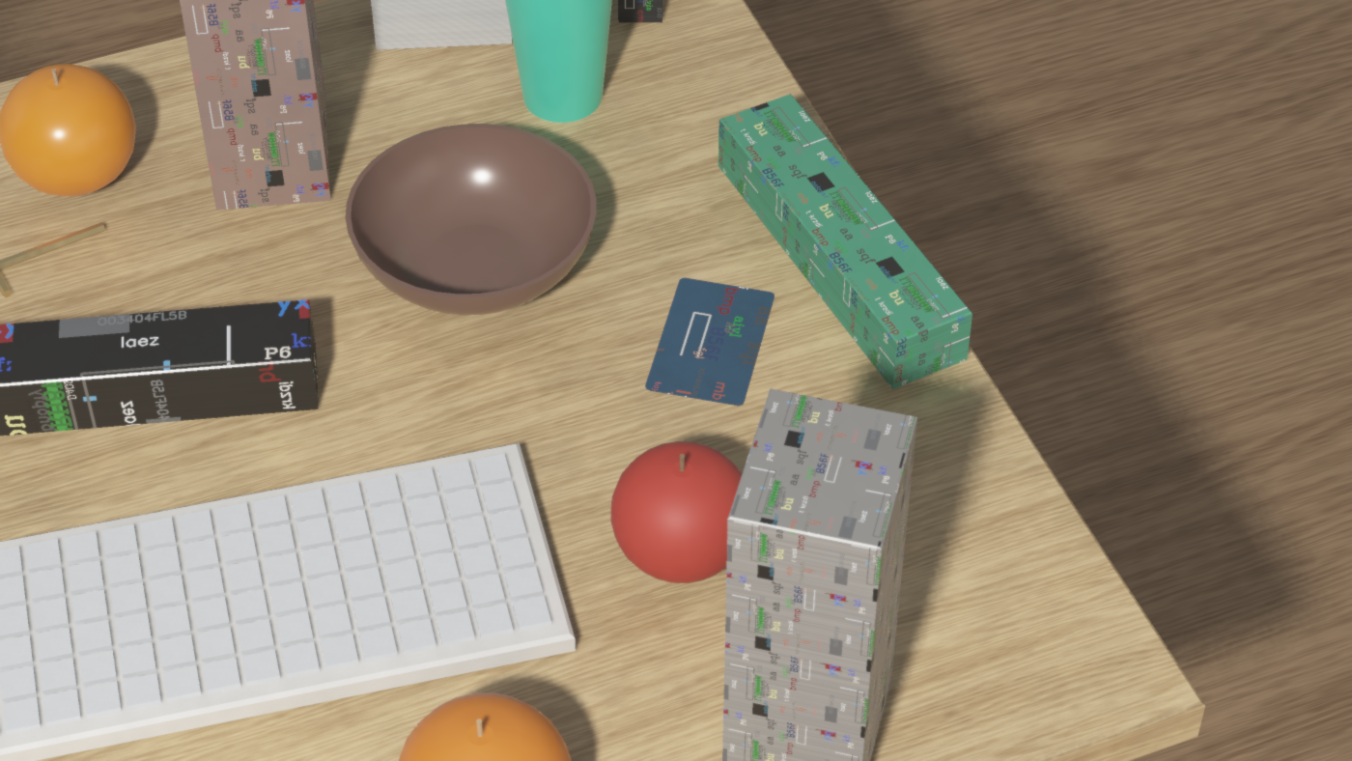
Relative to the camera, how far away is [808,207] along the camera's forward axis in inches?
58.19

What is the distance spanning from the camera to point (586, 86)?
1.563m

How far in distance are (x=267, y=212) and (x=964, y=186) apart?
43.42 inches

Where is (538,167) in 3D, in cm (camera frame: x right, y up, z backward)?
(-7.7, 12.0, -151.5)

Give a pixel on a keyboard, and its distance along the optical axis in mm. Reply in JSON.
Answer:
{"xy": [272, 603], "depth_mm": 1320}

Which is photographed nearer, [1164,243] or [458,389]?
[458,389]

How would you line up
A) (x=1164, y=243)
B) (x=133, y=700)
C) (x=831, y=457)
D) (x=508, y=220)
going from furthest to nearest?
(x=1164, y=243) → (x=508, y=220) → (x=133, y=700) → (x=831, y=457)

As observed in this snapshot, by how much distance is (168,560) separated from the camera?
133.8 centimetres

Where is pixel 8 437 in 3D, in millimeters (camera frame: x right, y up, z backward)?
(-351, -30, -1415)

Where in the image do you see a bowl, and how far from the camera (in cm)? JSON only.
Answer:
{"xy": [471, 217], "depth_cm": 152.0}

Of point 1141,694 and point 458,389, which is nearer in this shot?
point 1141,694

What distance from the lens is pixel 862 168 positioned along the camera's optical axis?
8.285ft

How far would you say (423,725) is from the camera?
1.214 metres

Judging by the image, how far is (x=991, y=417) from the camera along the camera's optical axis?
1425 mm

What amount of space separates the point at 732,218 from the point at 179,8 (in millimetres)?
1300

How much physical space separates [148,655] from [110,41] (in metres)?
1.459

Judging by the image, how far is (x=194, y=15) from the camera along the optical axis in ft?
4.676

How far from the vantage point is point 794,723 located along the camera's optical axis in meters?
1.224

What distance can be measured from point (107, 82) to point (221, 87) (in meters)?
0.089
